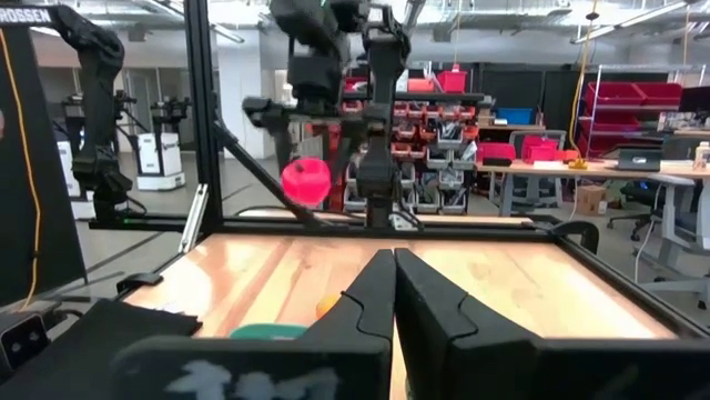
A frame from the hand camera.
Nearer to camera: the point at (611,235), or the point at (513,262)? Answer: I'd say the point at (513,262).
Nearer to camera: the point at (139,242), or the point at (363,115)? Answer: I'd say the point at (363,115).
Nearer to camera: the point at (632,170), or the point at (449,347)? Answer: I'd say the point at (449,347).
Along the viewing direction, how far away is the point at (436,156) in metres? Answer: 2.29 meters or so.
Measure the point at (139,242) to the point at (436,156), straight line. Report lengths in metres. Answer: roughly 2.56 meters
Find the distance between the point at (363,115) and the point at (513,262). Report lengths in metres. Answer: About 0.40 meters, straight-line.
